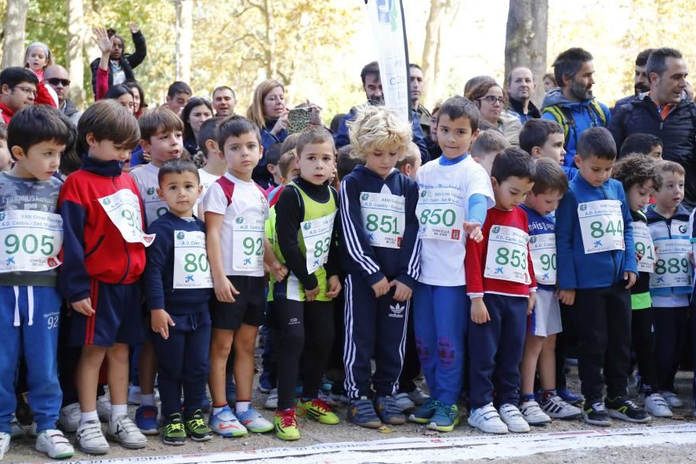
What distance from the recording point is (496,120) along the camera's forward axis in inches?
297

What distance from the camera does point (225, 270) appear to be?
539cm

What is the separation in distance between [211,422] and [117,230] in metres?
1.35

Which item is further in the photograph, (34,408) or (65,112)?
(65,112)

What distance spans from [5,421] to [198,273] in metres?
1.30

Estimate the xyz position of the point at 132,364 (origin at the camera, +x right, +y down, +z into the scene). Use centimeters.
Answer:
(-151, 92, 631)

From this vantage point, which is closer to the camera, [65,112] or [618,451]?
[618,451]

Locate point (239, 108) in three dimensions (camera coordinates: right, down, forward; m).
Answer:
(-5.25, -5.97, 43.30)

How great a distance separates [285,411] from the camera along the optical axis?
5.47 meters

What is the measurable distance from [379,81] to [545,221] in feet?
7.37

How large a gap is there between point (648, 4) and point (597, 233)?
15835 millimetres

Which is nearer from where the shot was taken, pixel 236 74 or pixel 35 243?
pixel 35 243

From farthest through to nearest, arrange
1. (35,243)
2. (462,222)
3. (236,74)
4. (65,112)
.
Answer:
(236,74), (65,112), (462,222), (35,243)

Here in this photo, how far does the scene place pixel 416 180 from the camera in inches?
236

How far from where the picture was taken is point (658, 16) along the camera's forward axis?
79.2 feet

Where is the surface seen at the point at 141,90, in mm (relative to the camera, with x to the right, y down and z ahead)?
(-2060, -1412, 8947)

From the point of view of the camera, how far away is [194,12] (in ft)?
133

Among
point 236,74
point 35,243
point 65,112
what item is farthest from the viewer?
point 236,74

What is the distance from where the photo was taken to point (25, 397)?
5702 mm

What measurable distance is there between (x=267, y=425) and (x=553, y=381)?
2.05 m

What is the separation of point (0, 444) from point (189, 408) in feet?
3.53

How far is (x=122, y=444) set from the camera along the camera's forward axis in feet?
16.7

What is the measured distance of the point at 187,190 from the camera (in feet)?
17.3
